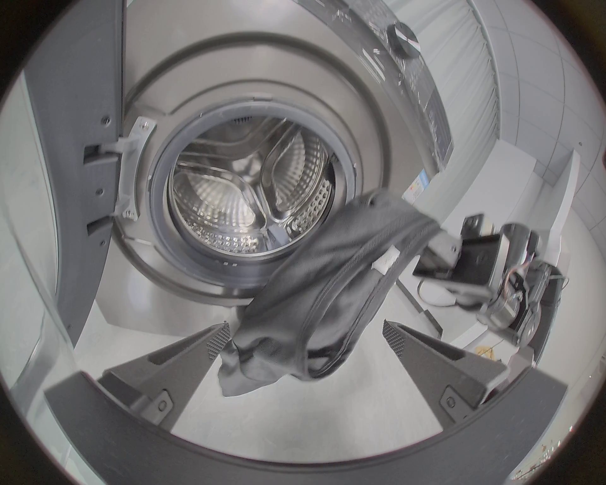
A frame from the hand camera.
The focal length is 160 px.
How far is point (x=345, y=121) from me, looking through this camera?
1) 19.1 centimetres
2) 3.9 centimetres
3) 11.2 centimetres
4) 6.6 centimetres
1
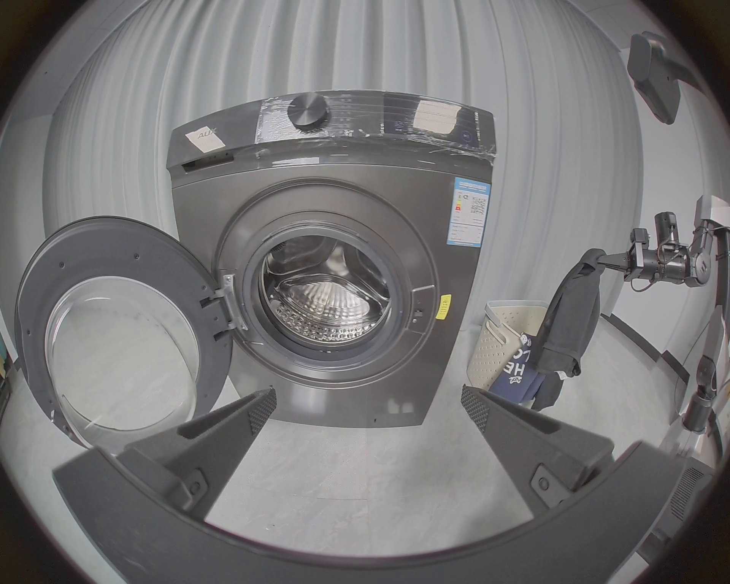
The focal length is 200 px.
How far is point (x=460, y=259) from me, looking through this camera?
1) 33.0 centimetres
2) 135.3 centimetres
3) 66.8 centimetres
1
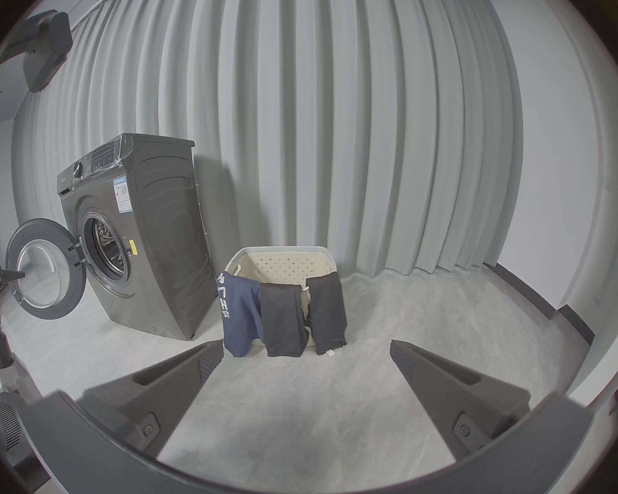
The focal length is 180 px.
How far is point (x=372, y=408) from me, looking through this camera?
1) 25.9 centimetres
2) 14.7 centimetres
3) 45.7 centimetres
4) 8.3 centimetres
3
